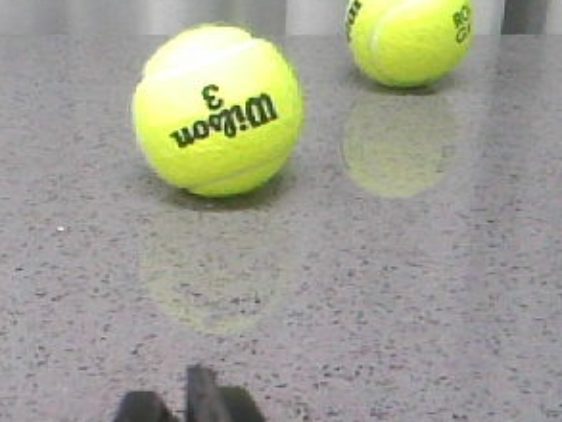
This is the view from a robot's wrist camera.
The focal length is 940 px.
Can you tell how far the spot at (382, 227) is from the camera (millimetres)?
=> Close to 360 mm.
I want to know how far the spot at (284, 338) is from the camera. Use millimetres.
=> Around 285 mm.
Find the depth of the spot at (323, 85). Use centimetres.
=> 52.9 cm or so.
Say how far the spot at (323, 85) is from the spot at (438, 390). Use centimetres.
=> The distance is about 29.1 cm.
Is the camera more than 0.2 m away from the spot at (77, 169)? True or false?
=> true
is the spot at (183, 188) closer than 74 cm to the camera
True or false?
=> true
